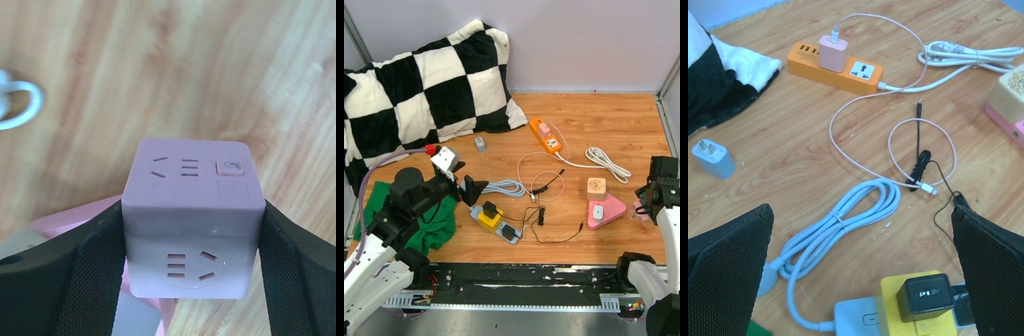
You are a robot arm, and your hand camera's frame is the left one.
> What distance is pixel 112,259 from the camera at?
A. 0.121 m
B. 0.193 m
A
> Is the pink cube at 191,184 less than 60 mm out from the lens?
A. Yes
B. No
B
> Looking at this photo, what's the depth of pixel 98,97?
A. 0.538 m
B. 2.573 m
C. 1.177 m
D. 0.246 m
D
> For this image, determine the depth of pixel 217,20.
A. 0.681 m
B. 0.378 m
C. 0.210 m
C
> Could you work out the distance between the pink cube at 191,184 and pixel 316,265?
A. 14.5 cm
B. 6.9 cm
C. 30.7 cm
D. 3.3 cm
B
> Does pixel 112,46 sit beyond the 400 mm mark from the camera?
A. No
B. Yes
A
